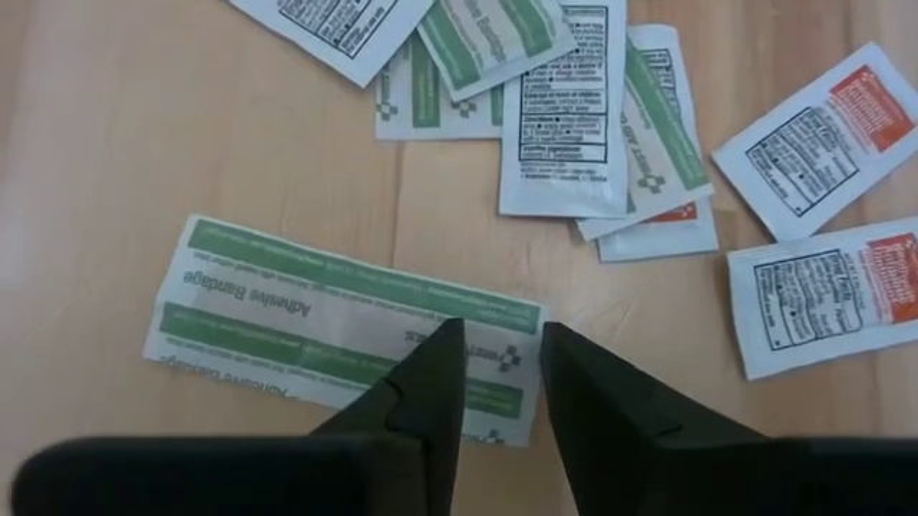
For the red-marked packet @ (824, 288) and the green-striped packet @ (419, 115), the object farther from the fingertips of the gripper is the red-marked packet.
In this photo, the way the red-marked packet @ (824, 288) must go, left or right, to reach the long green-striped strip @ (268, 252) is left.
Compared with the green-and-white strip packet @ (289, 320), the jaws are further to the right in the image.
